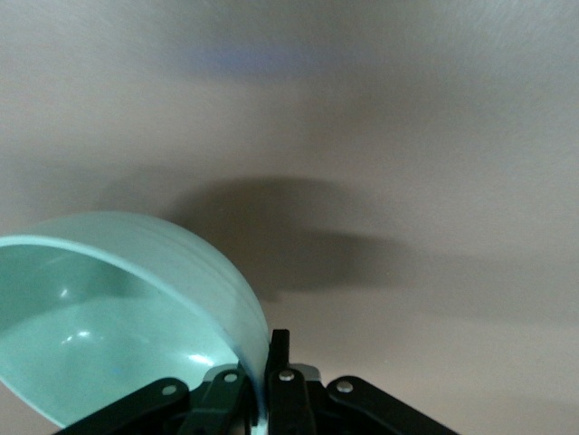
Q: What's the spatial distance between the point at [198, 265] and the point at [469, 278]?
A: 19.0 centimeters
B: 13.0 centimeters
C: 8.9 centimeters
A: B
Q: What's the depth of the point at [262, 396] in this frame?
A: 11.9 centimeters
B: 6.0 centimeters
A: A
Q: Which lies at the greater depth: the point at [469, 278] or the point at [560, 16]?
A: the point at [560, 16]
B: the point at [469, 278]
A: B
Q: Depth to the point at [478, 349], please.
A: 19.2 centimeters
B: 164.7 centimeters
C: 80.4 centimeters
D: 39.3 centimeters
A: A
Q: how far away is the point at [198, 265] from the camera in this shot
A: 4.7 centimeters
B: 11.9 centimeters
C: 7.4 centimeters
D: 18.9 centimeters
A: B
